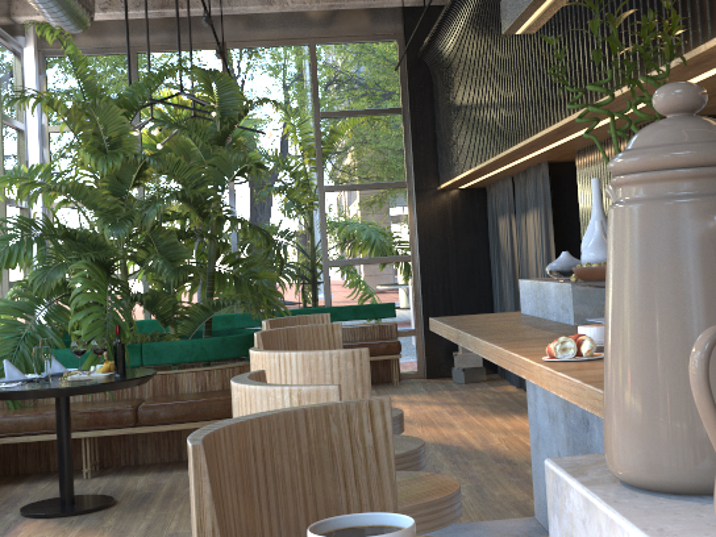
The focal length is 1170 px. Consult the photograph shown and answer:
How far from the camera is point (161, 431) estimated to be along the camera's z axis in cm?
789

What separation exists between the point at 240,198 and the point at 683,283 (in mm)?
12217

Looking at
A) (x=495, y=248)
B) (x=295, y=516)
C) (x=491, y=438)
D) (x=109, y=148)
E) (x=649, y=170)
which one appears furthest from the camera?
(x=495, y=248)

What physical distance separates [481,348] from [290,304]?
900cm

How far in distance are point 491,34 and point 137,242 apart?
314cm

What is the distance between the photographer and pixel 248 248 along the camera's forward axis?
12748mm

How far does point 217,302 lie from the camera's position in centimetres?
886

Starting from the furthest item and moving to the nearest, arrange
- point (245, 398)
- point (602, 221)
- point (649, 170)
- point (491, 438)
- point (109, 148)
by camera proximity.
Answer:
1. point (109, 148)
2. point (491, 438)
3. point (602, 221)
4. point (245, 398)
5. point (649, 170)

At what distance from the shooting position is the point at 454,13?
10.2 metres

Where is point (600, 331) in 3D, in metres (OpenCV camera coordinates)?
(0.65, 0.17, 3.14)

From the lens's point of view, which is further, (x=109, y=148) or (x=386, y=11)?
(x=386, y=11)

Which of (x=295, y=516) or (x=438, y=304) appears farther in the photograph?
(x=438, y=304)

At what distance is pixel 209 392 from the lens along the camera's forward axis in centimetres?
830

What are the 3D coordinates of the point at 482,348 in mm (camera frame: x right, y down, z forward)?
(406, 258, 3816)

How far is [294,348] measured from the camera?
4.13 meters

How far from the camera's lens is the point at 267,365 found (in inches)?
120

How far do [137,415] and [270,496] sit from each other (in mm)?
6300

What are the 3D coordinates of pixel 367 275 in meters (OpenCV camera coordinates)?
(0.11, 0.07, 12.81)

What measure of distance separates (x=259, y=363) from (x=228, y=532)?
144 centimetres

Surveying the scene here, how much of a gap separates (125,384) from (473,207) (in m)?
6.60

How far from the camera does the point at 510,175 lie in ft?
35.8

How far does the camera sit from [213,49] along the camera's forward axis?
1270cm

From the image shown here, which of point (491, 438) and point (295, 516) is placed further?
point (491, 438)
